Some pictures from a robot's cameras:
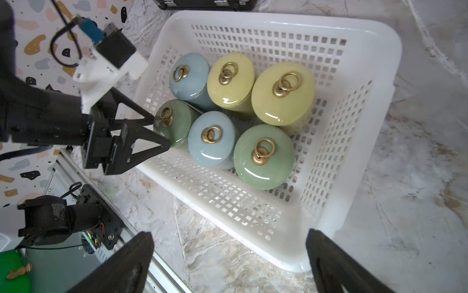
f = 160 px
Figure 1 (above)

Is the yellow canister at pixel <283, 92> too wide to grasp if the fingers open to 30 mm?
yes
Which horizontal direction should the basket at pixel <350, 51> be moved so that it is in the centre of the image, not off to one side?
left
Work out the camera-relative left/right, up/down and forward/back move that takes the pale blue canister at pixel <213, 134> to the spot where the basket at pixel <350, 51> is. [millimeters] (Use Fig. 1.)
right 170 / up 92 / back 37
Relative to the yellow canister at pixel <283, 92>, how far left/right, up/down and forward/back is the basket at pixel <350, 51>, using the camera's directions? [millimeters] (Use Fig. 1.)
right 80 / up 45 / back 3
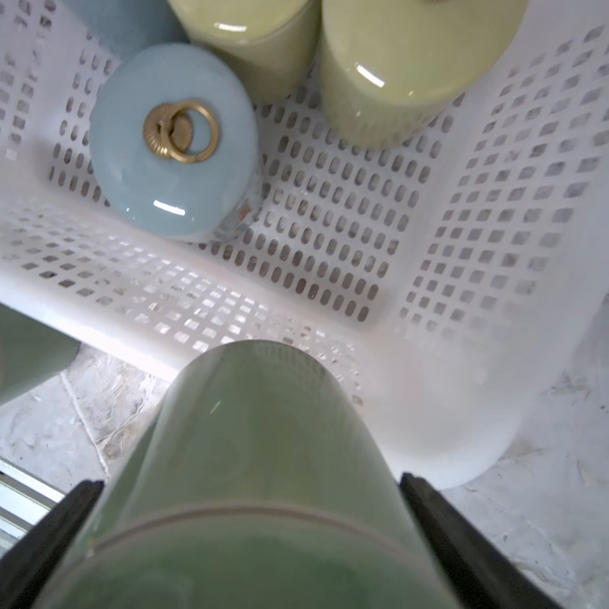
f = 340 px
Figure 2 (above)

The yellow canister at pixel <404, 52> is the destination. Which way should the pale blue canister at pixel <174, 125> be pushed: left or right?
right
